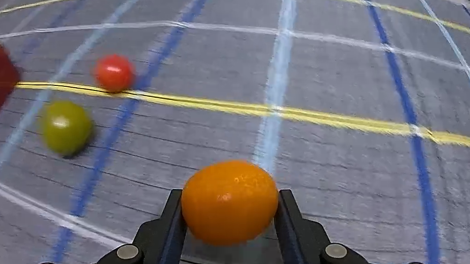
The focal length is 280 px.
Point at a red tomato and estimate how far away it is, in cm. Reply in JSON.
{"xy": [112, 72], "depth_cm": 20.1}
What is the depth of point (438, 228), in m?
0.125
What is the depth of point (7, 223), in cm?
14.2
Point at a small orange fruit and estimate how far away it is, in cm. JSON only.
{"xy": [230, 199], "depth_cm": 9.8}
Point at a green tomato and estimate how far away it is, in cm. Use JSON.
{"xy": [66, 122], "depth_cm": 16.3}
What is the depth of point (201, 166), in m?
0.168
